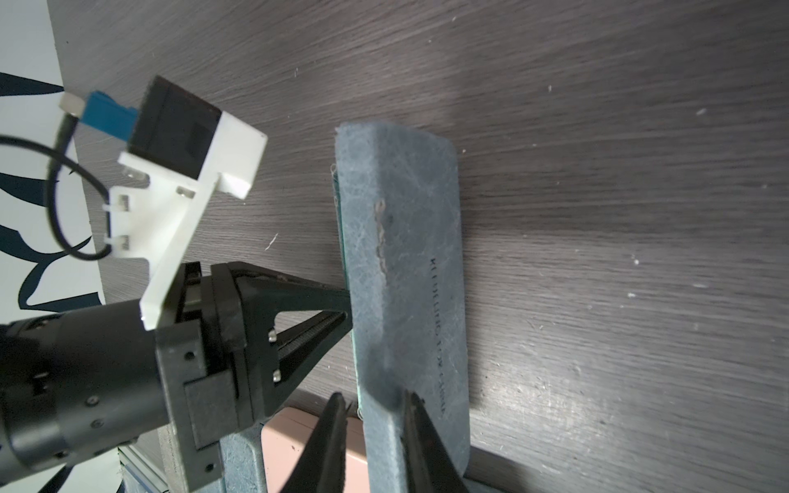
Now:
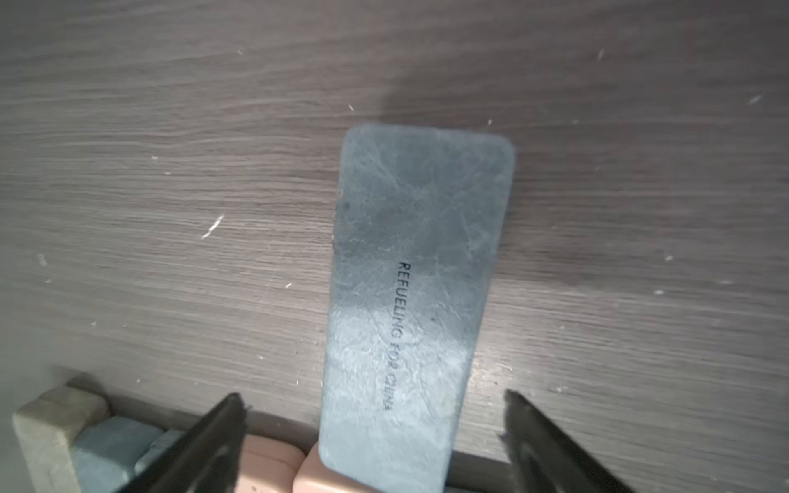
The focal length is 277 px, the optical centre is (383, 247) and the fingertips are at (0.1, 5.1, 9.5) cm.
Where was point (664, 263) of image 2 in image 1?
[633, 266]
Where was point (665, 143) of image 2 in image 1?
[617, 158]
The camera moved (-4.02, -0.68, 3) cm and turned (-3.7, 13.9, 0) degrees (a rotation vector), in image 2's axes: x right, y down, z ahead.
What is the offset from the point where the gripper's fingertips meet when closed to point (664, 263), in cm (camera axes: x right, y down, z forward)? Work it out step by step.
Same point in image 1: (633, 266)
Lens distortion: small
Without the rotation = (633, 266) rotated by (3.7, -13.9, 0) degrees = (531, 246)
Disparity in x = 531 - 664 = -133 px
Pixels from centre = 531 - 383 = 148 px
Depth = (focal length * move right - pixels from centre * move ahead) / disparity = (277 * (-4.02) - 148 * 3) / (-133) = (-1113.54 - 444) / (-133) = -1557.54 / (-133) = 11.7 cm
Right of the camera = (x - centre x) * depth / focal length = (664 - 383) * 11.7 / 277 = 11.9 cm
Down from the camera = (y - centre y) * depth / focal length = (263 - 247) * 11.7 / 277 = 0.7 cm
From the fingertips = (right, down, depth) - fingertips = (11.9, 0.7, 11.7) - (0.1, 5.1, 9.5) = (11.8, -4.4, 2.2) cm
Between the fingers? no
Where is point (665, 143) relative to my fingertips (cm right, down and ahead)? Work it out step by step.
Same point in image 1: (617, 158)
Lens distortion: small
Without the rotation = (617, 158) rotated by (3.7, -13.9, 0) degrees = (523, 153)
Disparity in x = 523 - 665 = -142 px
Pixels from centre = 523 - 383 = 140 px
Depth = (focal length * move right - pixels from centre * move ahead) / disparity = (277 * (-4.02) - 140 * 3) / (-142) = (-1113.54 - 420) / (-142) = -1533.54 / (-142) = 10.8 cm
Right of the camera: about 11.1 cm
Down from the camera: about -3.8 cm
From the fingertips = (right, down, depth) - fingertips = (11.1, -3.8, 10.8) - (0.1, 5.1, 9.5) = (11.0, -8.9, 1.3) cm
Between the fingers? no
